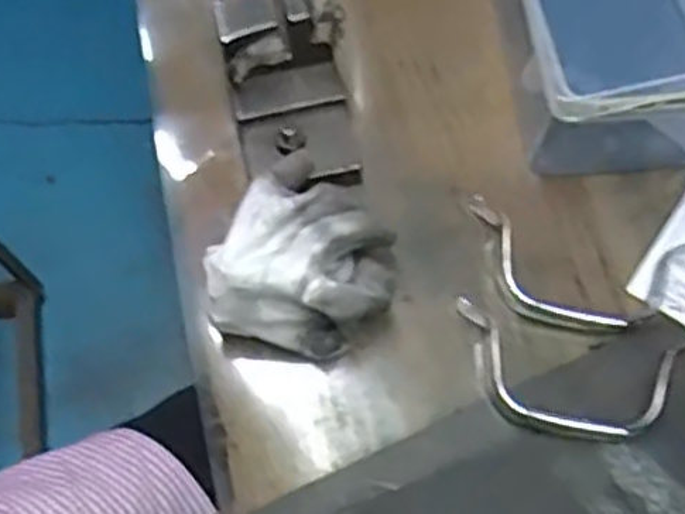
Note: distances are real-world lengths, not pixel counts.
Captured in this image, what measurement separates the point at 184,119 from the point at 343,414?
20.0cm

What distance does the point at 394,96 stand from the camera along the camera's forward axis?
0.546 meters

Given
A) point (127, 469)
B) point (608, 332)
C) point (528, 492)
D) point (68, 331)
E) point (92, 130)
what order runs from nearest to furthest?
point (528, 492) → point (608, 332) → point (127, 469) → point (68, 331) → point (92, 130)

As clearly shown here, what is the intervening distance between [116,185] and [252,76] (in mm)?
961

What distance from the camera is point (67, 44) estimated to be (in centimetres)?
147.5

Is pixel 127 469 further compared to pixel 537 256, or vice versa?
pixel 127 469

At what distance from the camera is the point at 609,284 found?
1.647 ft

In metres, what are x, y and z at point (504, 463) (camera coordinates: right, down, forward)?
(0.080, 0.102, 0.451)

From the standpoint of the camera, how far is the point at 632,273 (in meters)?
0.506

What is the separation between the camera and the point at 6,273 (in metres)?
1.286

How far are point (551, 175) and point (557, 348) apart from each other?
104mm

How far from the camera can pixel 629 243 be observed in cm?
51.4

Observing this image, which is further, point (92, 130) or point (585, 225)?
point (92, 130)

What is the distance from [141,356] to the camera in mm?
1301

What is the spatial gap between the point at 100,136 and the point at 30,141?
0.112m

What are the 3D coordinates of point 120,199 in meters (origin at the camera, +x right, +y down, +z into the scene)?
(-0.346, -0.089, 1.404)

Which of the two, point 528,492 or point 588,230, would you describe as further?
point 588,230

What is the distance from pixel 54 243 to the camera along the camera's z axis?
137.1 centimetres

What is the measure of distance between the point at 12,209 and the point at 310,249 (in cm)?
107.7

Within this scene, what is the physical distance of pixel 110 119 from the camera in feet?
4.790

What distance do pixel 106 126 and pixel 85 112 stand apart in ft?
0.138

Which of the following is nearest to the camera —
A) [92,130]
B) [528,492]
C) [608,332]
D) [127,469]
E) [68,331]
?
[528,492]

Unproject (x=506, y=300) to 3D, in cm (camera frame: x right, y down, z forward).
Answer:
(8.8, 2.3, 49.4)
